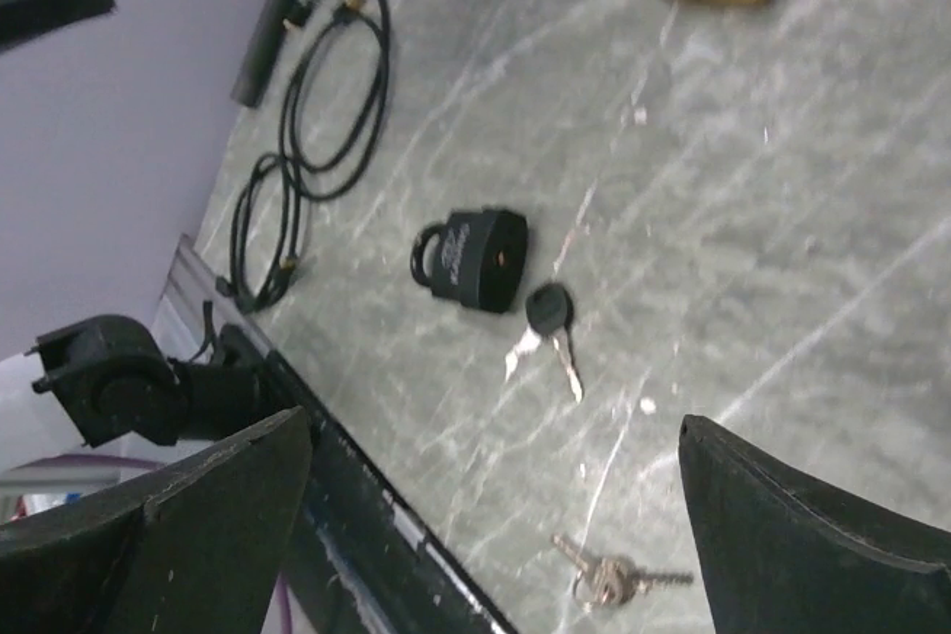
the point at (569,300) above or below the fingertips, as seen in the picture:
above
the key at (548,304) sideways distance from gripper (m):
0.022 right
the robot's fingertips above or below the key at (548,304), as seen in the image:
below
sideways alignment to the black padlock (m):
0.021 left
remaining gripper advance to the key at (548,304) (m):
0.146
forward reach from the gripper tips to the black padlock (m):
0.175
